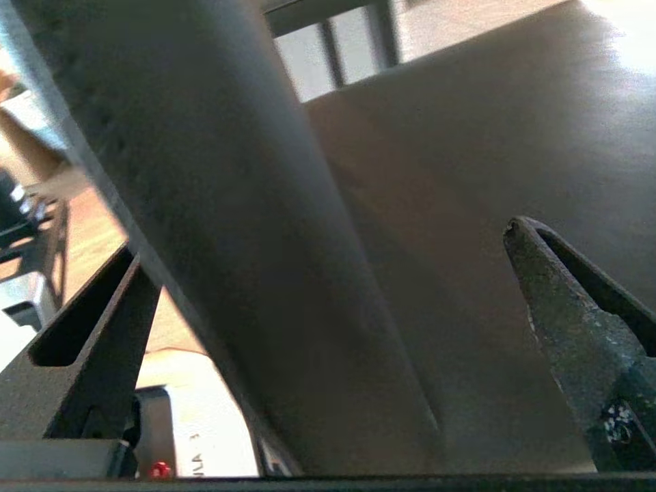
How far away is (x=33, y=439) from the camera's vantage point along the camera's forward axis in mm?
58

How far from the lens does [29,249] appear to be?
574mm

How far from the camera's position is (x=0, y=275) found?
543 mm

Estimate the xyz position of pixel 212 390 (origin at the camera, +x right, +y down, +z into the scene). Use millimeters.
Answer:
(-166, 206, 618)

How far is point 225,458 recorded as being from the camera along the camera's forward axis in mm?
542

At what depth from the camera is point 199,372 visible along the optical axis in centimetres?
64.1

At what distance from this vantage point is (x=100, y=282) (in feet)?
0.30

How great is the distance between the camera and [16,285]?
51.1 centimetres

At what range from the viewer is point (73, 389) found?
0.07 metres

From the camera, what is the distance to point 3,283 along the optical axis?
0.52 meters
